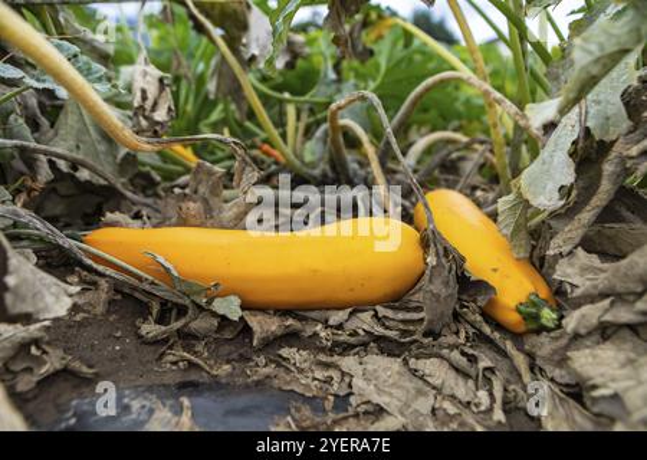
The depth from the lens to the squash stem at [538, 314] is 66.3 centimeters.
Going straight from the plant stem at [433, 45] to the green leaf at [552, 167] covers 26.6 centimeters.
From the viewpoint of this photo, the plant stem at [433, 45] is 88.4 centimeters away.
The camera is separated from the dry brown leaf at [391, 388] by 62.3 centimeters.
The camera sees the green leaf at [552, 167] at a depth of 65.1 centimeters.
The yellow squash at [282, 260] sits 69.6 centimeters from the camera.
